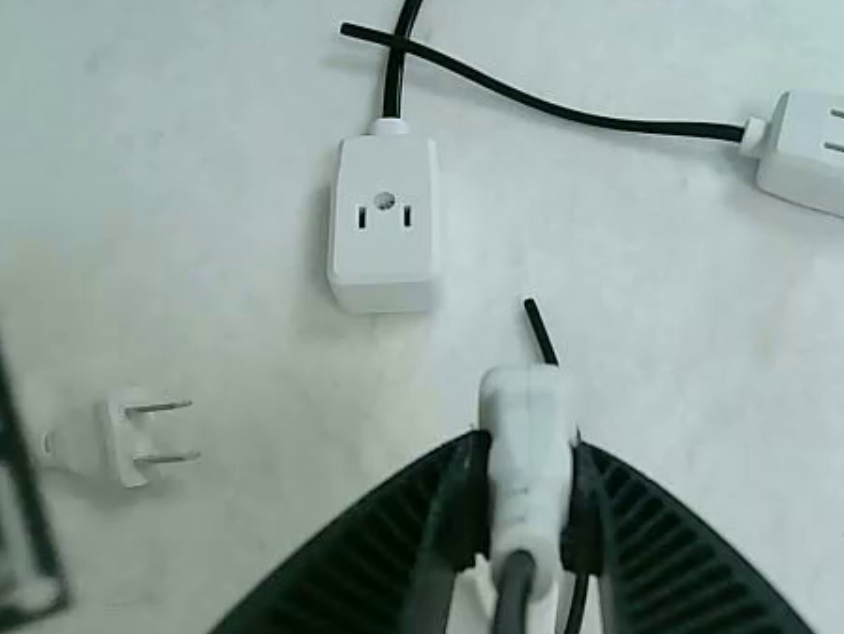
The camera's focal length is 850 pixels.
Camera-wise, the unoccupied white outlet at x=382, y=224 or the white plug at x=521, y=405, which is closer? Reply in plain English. The nearer to the camera, of the unoccupied white outlet at x=382, y=224 and the white plug at x=521, y=405, is the white plug.
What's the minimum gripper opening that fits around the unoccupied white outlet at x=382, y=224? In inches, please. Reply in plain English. The unoccupied white outlet at x=382, y=224 is roughly 1.1 inches across.
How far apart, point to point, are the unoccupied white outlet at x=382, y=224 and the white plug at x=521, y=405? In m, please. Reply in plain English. The real-world distance between the unoccupied white outlet at x=382, y=224 and the white plug at x=521, y=405 is approximately 0.109 meters.
